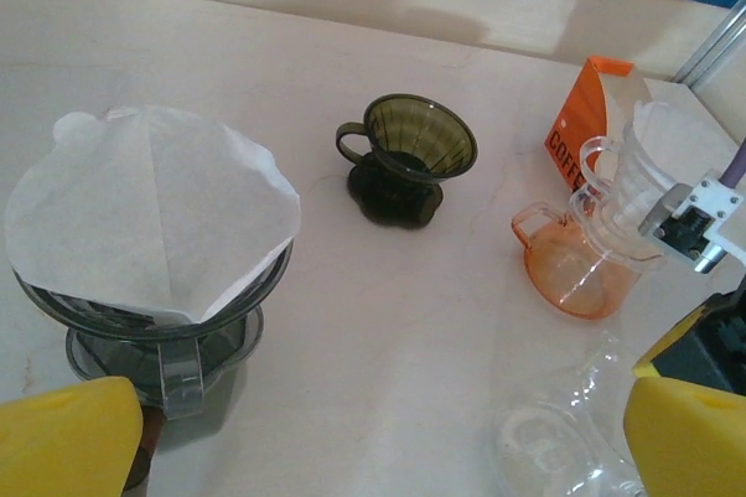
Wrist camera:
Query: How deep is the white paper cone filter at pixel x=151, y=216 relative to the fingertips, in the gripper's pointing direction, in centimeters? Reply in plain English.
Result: In the gripper's forward direction, the gap from the tips to the white paper cone filter at pixel x=151, y=216 measures 12.4 centimeters.
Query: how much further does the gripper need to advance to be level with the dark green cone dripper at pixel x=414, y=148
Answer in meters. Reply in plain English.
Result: Along where the gripper points, the separation between its tips and the dark green cone dripper at pixel x=414, y=148 is 0.397 meters.
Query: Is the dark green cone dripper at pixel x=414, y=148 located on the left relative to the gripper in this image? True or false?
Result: false
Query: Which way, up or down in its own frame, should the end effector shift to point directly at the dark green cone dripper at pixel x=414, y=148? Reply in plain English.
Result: In the end effector's frame, the vertical direction toward the dark green cone dripper at pixel x=414, y=148 is down.
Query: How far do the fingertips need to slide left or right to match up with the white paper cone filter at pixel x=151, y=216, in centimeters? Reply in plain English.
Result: The side offset from the fingertips to the white paper cone filter at pixel x=151, y=216 works out to 10.1 centimeters to the left.
